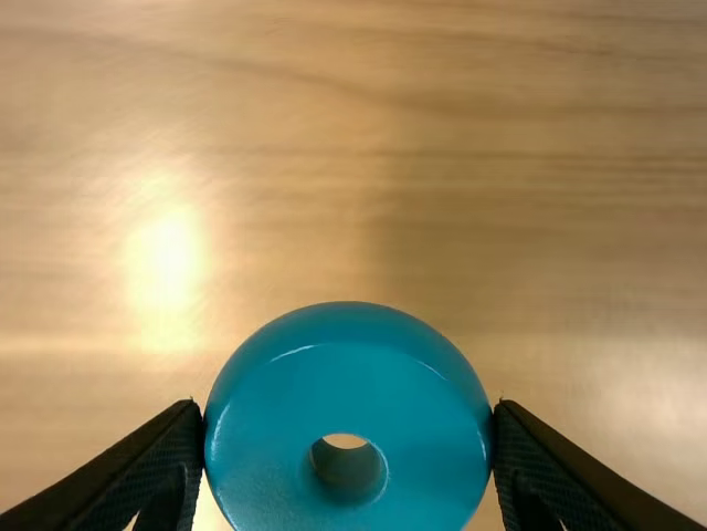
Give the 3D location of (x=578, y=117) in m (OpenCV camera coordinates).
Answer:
(0.083, -0.054, 0.153)

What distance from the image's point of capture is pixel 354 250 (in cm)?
17.0

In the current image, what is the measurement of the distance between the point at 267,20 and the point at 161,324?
12.6cm

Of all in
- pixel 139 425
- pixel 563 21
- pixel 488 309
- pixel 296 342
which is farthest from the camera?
pixel 139 425

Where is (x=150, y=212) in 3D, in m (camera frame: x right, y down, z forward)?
(-0.076, -0.021, 0.166)

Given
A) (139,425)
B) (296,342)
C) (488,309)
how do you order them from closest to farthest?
1. (296,342)
2. (488,309)
3. (139,425)

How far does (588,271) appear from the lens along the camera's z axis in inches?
6.74

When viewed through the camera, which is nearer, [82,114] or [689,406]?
[82,114]

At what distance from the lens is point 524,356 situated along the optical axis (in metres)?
0.183

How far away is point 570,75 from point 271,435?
5.94 inches

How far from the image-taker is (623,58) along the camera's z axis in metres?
0.146

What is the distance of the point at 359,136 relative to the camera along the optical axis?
0.156 meters

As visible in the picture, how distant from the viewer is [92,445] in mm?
203

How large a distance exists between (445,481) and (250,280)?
112 mm

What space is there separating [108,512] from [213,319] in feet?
0.403

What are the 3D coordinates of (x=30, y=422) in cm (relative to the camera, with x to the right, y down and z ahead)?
(-14.9, 7.3, 19.9)

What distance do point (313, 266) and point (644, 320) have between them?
0.459 ft

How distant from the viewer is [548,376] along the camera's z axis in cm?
18.6

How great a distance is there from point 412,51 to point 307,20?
37 mm

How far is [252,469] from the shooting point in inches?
3.46

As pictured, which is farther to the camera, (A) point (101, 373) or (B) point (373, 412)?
(A) point (101, 373)

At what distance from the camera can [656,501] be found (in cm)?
5.4
